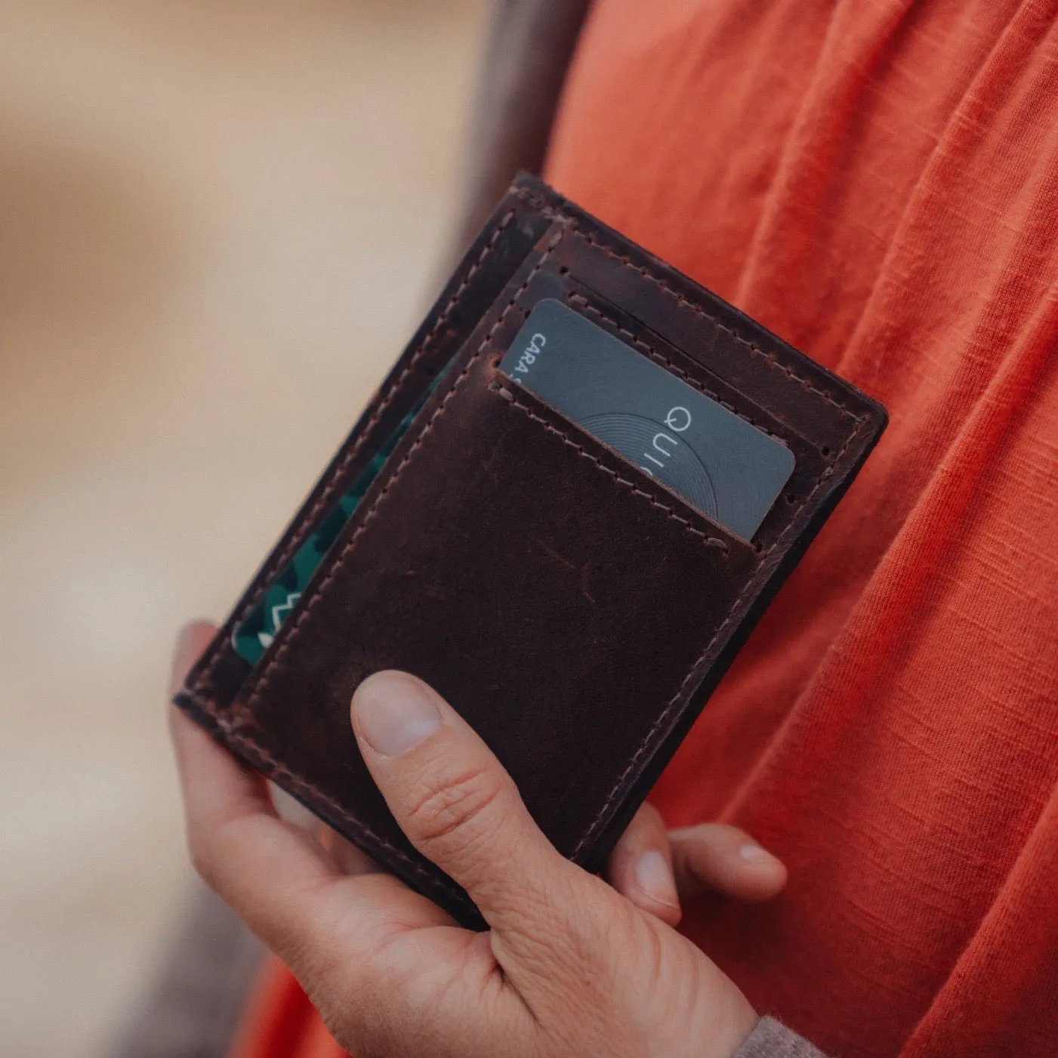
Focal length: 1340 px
Test: the brown leather wallet at (530,553) width greater than 10 centimeters?
a: Yes
b: No
=> b
Guess how far the gray card is from the lens.
a: 94.6 centimeters
b: 59.2 centimeters
c: 37.0 centimeters
d: 23.2 centimeters
=> d
How long is it, the brown leather wallet at (530,553)?
a: 11.3 centimeters
b: 5.7 centimeters
=> a
Estimate the distance from the camera to the brown leather wallet at (530,553).
a: 35.6 centimeters
b: 23.2 centimeters
=> b
